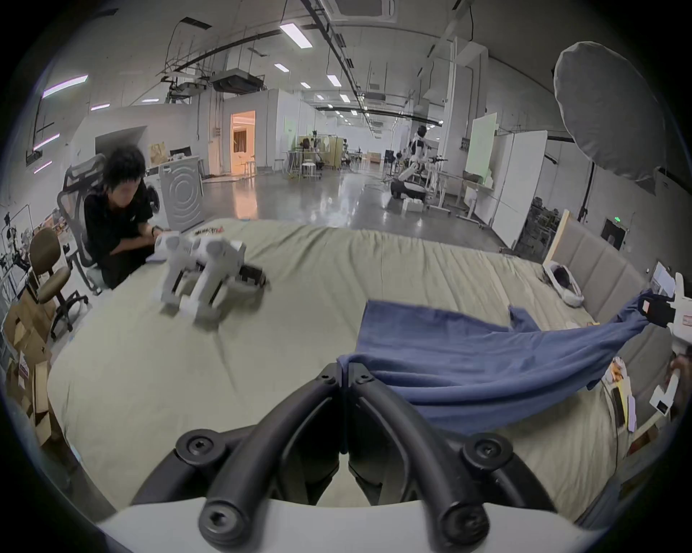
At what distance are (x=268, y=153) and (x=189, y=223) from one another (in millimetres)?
4947

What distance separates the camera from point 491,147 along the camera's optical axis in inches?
95.16

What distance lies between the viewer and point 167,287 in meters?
0.383

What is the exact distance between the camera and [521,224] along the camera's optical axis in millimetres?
1953

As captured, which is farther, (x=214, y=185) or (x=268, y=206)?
(x=214, y=185)

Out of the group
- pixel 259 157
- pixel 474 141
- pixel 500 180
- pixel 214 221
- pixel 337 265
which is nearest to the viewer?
pixel 337 265

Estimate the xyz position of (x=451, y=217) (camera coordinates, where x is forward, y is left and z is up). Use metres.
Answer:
(3.206, -1.866, 1.053)

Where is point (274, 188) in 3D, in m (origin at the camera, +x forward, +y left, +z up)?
(3.994, 1.535, 1.940)

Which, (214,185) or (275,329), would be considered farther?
(214,185)

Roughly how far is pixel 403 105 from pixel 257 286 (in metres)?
7.503

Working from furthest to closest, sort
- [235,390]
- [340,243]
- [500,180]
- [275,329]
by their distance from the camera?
1. [500,180]
2. [340,243]
3. [275,329]
4. [235,390]

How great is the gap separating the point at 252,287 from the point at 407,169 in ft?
12.672

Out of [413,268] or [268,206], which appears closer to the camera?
[413,268]

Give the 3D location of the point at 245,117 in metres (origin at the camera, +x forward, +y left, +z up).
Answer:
(4.811, 3.293, 5.267)

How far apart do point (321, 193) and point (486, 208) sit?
3149mm

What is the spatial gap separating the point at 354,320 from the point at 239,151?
7.589 m

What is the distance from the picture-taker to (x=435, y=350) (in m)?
0.384

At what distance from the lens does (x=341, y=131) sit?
552.5 cm

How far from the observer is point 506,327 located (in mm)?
445

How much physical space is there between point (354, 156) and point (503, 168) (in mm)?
4505

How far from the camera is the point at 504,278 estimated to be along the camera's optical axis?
671 millimetres

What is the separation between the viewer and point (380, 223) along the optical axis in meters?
2.519

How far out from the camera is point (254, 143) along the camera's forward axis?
17.490 feet
